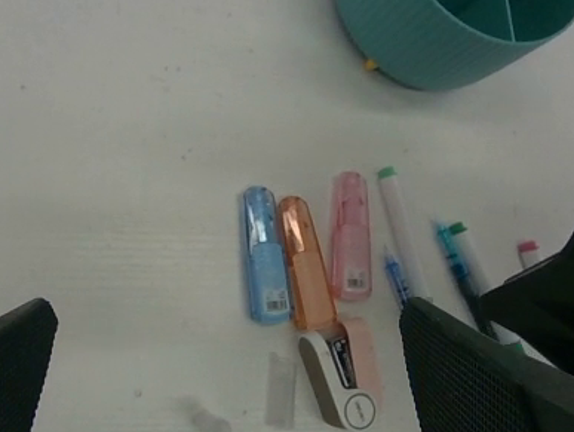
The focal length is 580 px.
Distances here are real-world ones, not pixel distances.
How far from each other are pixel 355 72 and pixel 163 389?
0.253 m

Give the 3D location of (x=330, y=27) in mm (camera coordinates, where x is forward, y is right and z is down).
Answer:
(420, 30, -134)

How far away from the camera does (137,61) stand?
36.2 cm

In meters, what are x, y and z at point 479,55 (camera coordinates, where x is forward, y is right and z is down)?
(0.363, 0.117, -0.097)

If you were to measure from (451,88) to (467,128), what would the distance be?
0.044 m

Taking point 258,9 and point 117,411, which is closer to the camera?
point 117,411

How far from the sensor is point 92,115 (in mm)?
345

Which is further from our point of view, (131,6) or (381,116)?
(381,116)

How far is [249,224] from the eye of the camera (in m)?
0.357

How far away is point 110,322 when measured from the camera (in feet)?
1.063

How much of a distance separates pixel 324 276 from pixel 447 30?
16.3cm

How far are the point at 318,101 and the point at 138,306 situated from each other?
7.27 inches

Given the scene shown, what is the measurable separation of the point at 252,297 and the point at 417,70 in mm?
186

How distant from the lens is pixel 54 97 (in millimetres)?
338

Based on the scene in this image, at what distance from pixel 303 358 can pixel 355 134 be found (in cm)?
15.8

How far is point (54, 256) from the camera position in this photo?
320 millimetres

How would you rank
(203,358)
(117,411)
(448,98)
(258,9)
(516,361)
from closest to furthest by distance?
1. (516,361)
2. (117,411)
3. (203,358)
4. (258,9)
5. (448,98)

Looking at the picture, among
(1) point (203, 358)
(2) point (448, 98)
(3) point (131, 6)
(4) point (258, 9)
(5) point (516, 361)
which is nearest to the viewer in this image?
(5) point (516, 361)

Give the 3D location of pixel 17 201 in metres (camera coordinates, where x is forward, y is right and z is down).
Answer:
(0.319, -0.153, -0.008)

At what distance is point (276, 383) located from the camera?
0.352m

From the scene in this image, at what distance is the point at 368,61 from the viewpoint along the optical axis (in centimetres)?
41.7

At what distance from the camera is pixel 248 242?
14.01 inches

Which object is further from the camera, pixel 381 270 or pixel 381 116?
pixel 381 116
